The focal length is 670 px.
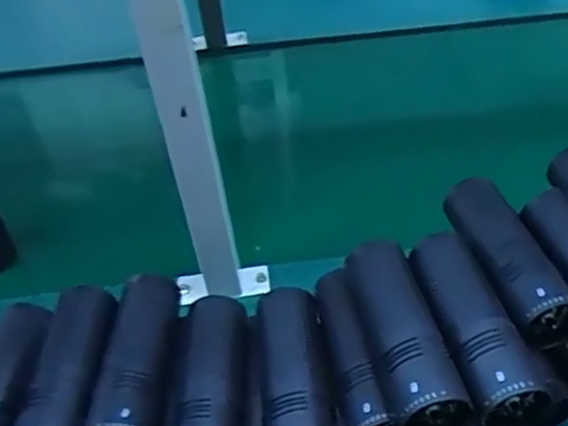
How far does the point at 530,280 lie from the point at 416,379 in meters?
0.128

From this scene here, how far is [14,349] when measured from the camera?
658 mm

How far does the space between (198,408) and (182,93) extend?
0.807 feet

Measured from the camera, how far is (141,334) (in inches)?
22.96

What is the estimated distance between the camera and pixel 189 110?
0.555 metres

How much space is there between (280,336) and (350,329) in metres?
0.076

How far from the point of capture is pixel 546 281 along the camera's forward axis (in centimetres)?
51.4

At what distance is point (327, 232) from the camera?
0.902 metres

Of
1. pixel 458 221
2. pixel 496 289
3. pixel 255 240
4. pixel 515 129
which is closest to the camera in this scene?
pixel 496 289

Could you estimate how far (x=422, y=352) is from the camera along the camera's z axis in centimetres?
48.2

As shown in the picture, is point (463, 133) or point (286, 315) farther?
point (463, 133)

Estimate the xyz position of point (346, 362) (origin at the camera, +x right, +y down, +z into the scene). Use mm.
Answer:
(50, 119, 537)

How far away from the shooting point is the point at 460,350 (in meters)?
0.486

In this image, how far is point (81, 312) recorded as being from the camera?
0.596 metres

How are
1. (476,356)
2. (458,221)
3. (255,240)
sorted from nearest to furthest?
(476,356) < (458,221) < (255,240)

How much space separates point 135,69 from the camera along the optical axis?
110.7 centimetres

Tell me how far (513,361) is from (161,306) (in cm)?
30.2

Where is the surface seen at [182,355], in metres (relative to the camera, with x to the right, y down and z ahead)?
(-0.087, 0.123, 0.587)

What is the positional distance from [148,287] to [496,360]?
0.313m

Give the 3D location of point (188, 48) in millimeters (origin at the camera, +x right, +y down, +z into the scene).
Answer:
(-71, -122, 506)

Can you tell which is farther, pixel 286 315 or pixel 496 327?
pixel 286 315

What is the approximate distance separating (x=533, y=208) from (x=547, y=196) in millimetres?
16
